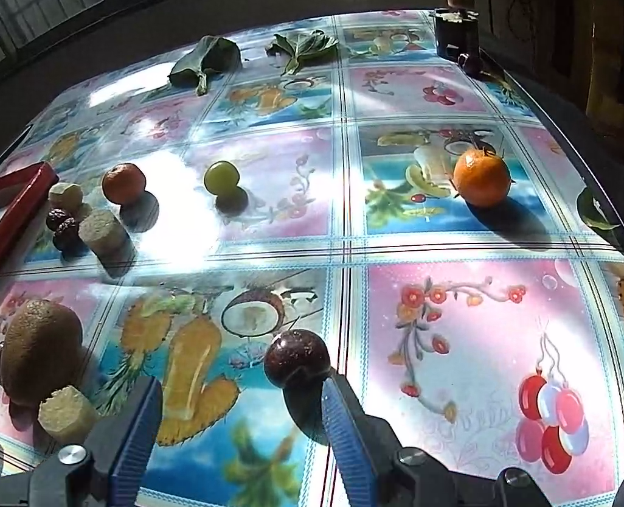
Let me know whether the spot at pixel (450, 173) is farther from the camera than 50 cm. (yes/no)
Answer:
No
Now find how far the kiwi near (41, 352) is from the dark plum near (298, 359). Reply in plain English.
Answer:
The distance is about 13.2 cm.
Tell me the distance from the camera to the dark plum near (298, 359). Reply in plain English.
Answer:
Depth: 14.4 cm.
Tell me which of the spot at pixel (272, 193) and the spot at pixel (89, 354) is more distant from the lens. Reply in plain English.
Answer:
The more distant is the spot at pixel (272, 193).
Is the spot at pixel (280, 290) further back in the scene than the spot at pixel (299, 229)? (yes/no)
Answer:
No
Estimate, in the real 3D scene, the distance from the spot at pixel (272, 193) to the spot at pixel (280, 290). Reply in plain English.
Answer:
Somewhere around 8.5 cm.
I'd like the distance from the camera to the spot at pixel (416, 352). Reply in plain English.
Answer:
Close to 16.1 cm.
